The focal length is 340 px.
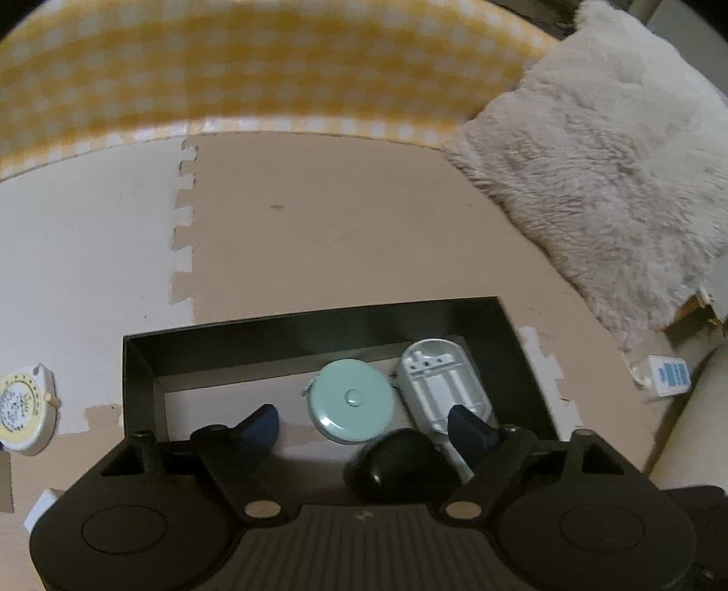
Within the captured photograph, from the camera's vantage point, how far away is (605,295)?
0.318 meters

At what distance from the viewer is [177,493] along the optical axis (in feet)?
0.198

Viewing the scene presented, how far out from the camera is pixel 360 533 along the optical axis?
2.15 inches

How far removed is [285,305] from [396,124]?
0.300 m

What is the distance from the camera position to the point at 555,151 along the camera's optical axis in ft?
0.948

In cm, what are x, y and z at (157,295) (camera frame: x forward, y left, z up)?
(20.2, 14.1, 2.5)

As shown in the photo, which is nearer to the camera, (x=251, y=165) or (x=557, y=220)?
(x=251, y=165)

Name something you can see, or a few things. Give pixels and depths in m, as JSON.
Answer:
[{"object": "floor mat", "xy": [346, 218], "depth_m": 0.287}, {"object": "black box", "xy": [141, 364], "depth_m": 0.133}]

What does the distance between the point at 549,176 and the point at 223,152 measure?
34.7 centimetres

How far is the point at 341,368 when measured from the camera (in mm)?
200

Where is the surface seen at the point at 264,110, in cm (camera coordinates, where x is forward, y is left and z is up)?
(30.5, 10.9, 24.5)

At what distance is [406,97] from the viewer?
1.084 feet

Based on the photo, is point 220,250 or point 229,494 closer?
point 229,494

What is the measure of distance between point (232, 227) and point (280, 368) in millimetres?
132

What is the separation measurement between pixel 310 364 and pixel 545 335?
22.9 centimetres

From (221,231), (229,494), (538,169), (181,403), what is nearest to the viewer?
(229,494)

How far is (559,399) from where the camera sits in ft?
0.861

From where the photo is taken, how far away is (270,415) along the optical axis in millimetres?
133
